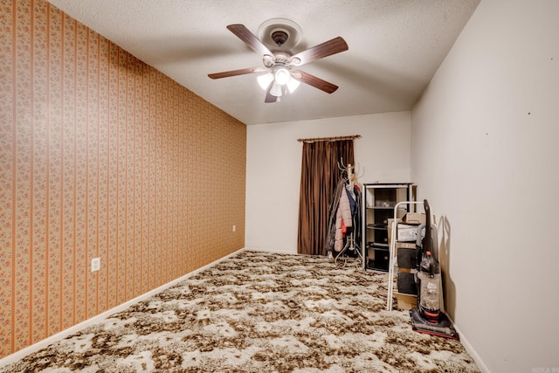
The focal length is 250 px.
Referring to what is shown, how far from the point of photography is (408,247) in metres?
2.45

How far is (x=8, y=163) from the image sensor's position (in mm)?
1555

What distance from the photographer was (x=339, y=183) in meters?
4.12

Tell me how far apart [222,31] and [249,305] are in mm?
2507

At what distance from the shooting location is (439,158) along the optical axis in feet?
8.15

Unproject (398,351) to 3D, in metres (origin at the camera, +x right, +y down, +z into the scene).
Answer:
(0.84, 1.16, 1.73)

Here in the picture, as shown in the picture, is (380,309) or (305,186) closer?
(380,309)

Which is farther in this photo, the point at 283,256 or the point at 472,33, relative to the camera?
the point at 283,256

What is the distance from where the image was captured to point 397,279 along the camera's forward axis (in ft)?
7.72

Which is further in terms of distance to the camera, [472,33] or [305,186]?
[305,186]

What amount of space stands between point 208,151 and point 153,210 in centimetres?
130

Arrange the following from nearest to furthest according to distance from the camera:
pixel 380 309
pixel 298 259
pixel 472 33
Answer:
pixel 472 33, pixel 380 309, pixel 298 259

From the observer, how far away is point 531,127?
116cm

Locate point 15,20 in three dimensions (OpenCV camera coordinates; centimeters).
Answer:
(-171, -107, 159)

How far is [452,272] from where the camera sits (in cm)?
207

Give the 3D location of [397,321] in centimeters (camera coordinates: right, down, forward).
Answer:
(103, 117, 215)

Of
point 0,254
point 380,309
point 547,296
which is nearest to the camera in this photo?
point 547,296

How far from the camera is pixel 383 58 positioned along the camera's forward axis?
2465mm

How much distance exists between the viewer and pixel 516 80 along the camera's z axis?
4.18ft

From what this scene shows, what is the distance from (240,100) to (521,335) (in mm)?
3580

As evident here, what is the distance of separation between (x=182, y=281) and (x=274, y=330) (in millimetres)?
1613

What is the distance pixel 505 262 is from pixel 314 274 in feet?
7.56

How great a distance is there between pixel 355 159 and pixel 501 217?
302 centimetres
